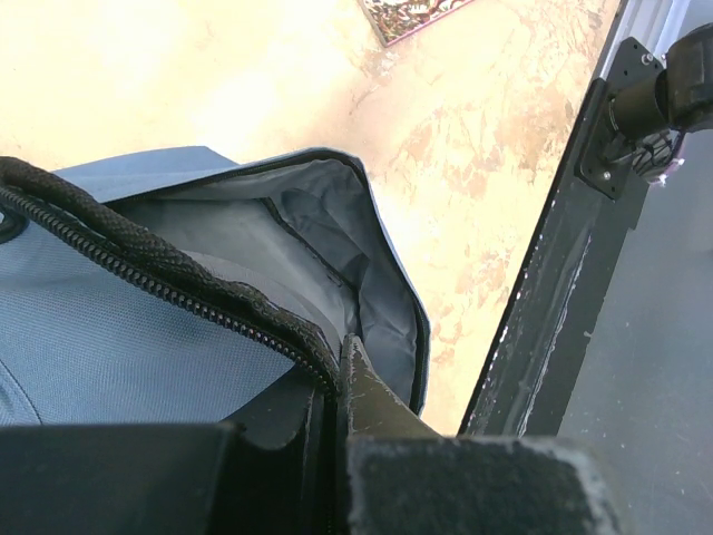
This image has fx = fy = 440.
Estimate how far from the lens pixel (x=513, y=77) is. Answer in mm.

473 millimeters.

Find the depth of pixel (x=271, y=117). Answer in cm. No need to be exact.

37 centimeters.

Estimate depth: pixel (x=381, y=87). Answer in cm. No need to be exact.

41 centimeters.

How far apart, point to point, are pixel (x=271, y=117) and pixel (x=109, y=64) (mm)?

126 millimeters.

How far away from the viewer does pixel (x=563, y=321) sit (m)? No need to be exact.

0.48 meters.

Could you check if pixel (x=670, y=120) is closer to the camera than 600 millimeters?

Yes.

